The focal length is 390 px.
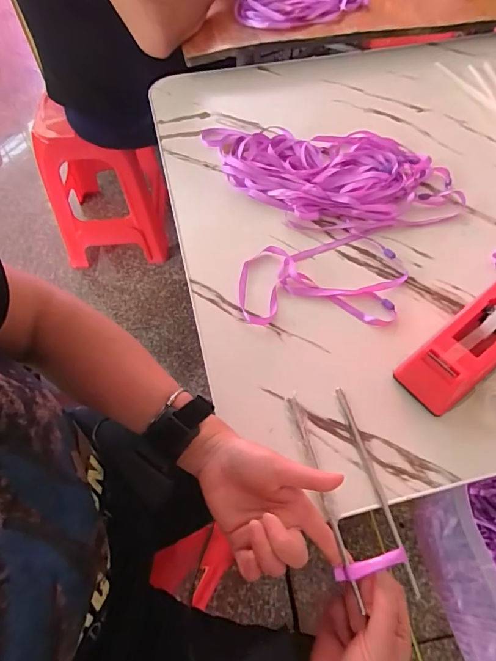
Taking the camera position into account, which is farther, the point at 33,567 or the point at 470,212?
the point at 470,212

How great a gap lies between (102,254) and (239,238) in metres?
1.007

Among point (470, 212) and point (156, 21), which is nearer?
point (470, 212)

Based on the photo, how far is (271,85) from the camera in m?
0.757

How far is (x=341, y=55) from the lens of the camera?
31.52 inches

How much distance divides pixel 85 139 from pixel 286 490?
1.112 meters

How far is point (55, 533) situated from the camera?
0.231m

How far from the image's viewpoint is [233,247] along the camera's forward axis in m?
0.658

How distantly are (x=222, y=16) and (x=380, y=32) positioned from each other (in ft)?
1.046

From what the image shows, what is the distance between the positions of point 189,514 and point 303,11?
95.8cm

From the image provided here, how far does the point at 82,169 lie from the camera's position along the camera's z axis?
156.0 centimetres

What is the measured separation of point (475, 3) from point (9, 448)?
127.2 cm

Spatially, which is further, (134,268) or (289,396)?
(134,268)

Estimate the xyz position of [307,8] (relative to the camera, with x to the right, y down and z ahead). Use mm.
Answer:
(122, -662, 807)

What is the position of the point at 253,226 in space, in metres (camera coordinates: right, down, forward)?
(0.008, -0.162, 0.614)

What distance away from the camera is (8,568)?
0.643 ft

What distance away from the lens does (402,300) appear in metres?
0.470

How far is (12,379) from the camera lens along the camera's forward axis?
0.249 metres

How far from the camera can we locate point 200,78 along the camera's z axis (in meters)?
0.771

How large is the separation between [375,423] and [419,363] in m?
0.073

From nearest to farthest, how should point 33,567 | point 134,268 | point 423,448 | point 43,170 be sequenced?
point 33,567 → point 423,448 → point 43,170 → point 134,268

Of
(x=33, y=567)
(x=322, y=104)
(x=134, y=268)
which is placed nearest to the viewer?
(x=33, y=567)

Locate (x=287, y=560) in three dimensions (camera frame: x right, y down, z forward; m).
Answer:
(0.029, 0.172, 0.293)
